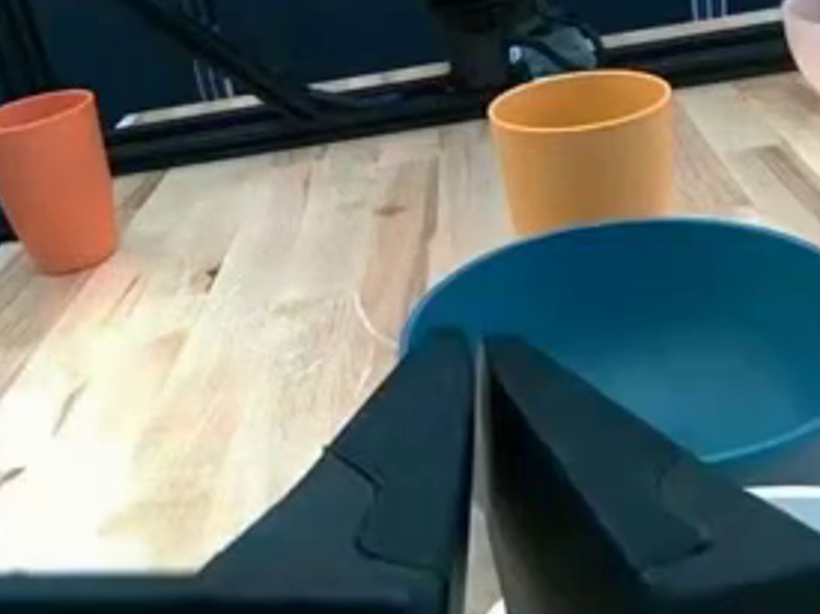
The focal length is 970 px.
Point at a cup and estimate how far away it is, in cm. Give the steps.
Location: (568, 183)
Edges: (502, 160), (673, 136)
Size in the image = √((673 − 502)² + (160 − 136)²) = 173 px
Real size ≈ 7.3 cm
Distance from the camera = focal length × real size / size in the image = 970 × 7.3 / 173 = 40.9 cm
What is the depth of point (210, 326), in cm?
51.9
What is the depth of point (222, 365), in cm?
47.8
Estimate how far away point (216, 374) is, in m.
0.473
